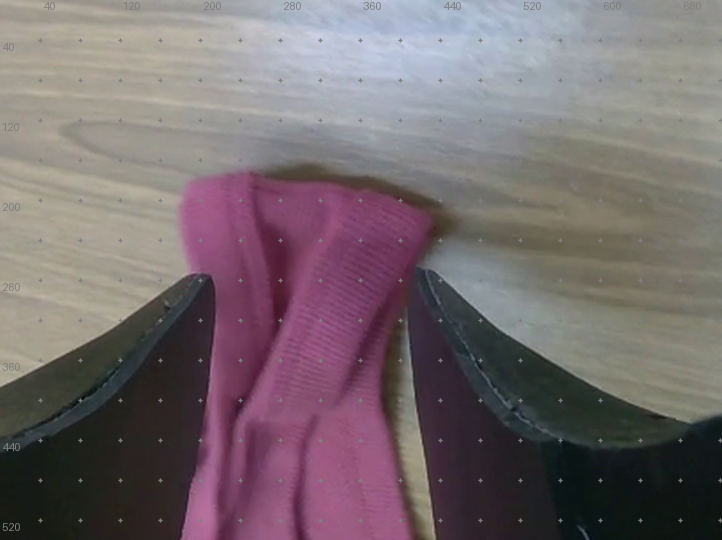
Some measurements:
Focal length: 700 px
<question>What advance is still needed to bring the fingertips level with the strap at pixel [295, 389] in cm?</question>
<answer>Approximately 0.8 centimetres.</answer>
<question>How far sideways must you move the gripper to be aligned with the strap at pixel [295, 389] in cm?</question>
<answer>0.6 centimetres to the left.</answer>
